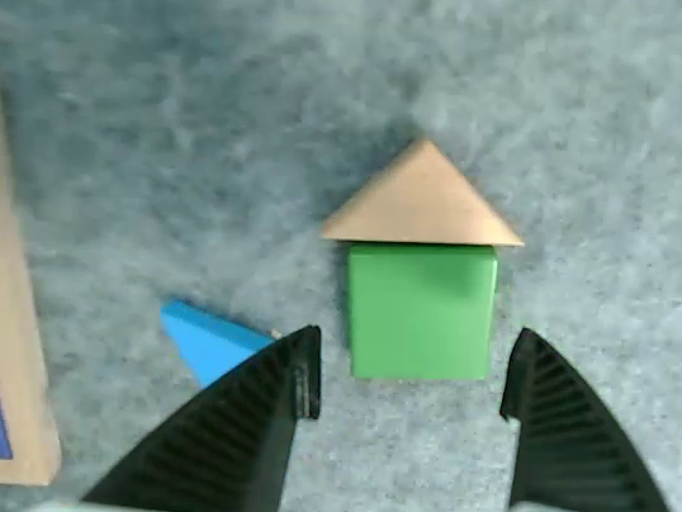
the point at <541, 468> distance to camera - 8 centimetres
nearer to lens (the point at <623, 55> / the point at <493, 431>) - The point at <623, 55>
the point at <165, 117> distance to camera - 13 centimetres
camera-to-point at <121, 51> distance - 13 centimetres
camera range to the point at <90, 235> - 15 centimetres
